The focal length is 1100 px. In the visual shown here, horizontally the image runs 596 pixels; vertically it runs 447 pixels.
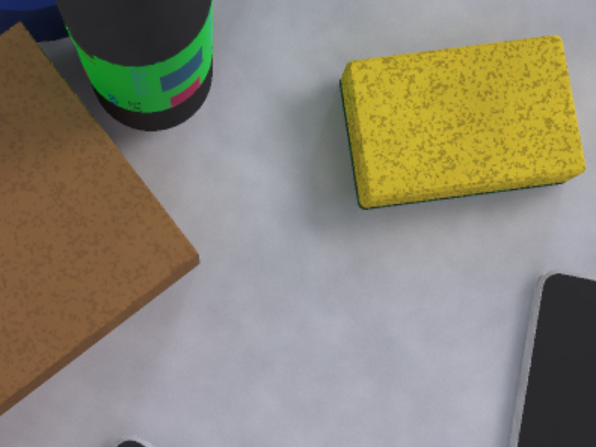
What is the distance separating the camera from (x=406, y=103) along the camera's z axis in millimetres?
512

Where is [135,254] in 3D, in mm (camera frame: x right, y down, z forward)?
(-71, 14, 478)

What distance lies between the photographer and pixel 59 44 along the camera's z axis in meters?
0.54

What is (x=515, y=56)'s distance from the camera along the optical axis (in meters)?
0.52

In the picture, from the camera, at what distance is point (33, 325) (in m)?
0.47

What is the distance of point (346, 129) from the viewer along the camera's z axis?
1.770 ft

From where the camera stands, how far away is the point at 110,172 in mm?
482

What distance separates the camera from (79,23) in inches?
15.43

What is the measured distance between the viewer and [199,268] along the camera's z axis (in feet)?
1.73

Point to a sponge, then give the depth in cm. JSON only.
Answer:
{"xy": [460, 121], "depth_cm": 51.3}
